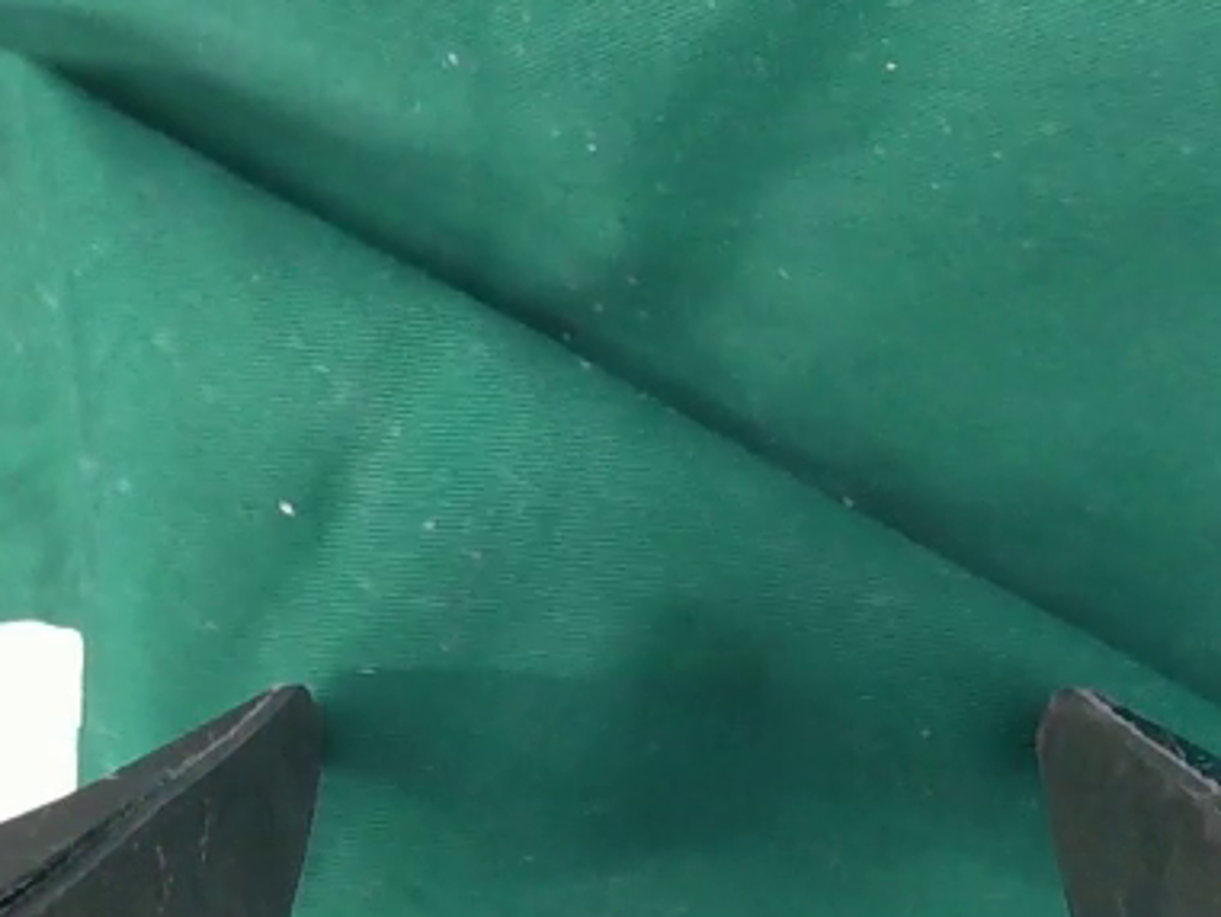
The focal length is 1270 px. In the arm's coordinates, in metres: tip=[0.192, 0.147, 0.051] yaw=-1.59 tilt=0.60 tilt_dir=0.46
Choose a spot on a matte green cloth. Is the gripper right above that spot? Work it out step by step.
Matte green cloth: pixel (687, 293)
Going straight down, the gripper lands at: (692, 699)
Gap right in the picture ≈ -0.004 m
Gap up in the picture ≈ 0.047 m
Picture right, in the arm's axes = (cos(yaw), sin(yaw)) = (cos(-1.59), sin(-1.59)) = (-0.019, -1.000)
Picture up, in the arm's axes = (-sin(yaw), cos(yaw)) = (1.000, -0.019)
Move = gap right × picture right + gap up × picture up = -0.004 × (-0.019, -1.000) + 0.047 × (1.000, -0.019) = (0.047, 0.003) m
New position = tip + move = (0.192, 0.147) + (0.047, 0.003) = (0.239, 0.150) m
Length of the move = √(0.047² + 0.003²) = 0.047 m
Lined up (within 0.02 m)? 0.047 ≥ 0.02, so no
